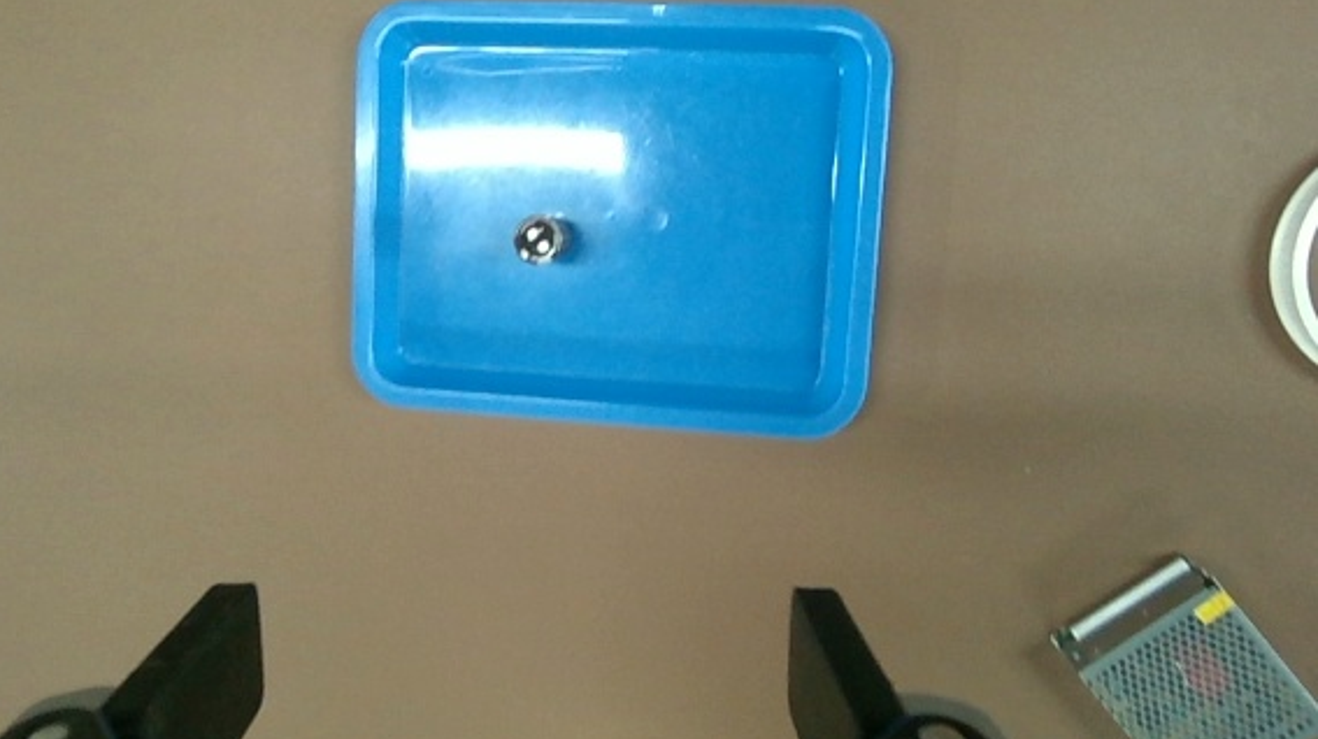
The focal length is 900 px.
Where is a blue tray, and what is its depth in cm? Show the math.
Position in the image: (621, 396)
Edge pixels: (354, 206), (881, 225)
Apparent span = √((881 - 354)² + (225 - 206)²) = 527 px
Physical span ≈ 33.6 cm
Depth = focal length · physical span / apparent span = 900 · 33.6 / 527 = 57.4 cm
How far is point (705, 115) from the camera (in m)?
0.58
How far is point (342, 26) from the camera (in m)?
0.61
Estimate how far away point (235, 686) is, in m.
0.14
